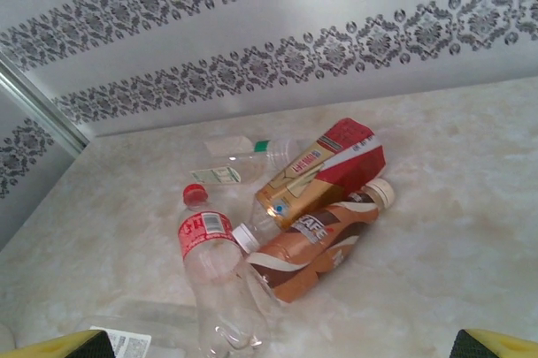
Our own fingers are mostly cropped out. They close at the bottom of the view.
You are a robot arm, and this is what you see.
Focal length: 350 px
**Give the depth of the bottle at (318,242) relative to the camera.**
12.4 in

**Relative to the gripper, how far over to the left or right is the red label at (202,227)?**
Left 3.3 in

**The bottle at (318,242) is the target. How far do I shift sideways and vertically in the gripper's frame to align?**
Right 1.3 in; down 3.4 in

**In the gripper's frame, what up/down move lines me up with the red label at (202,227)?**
Down 3.9 in

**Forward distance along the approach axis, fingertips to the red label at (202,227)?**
10.2 in

